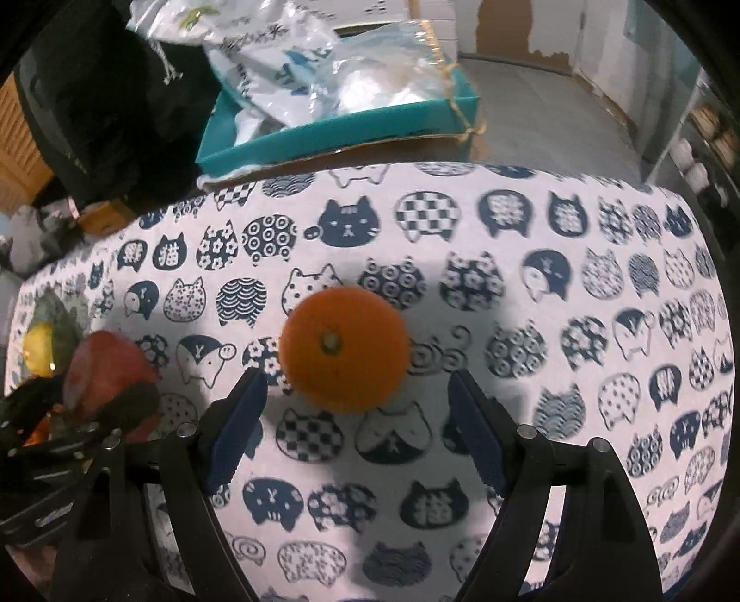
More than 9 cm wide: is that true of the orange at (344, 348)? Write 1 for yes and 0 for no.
0
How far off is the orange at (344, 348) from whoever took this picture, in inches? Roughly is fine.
5
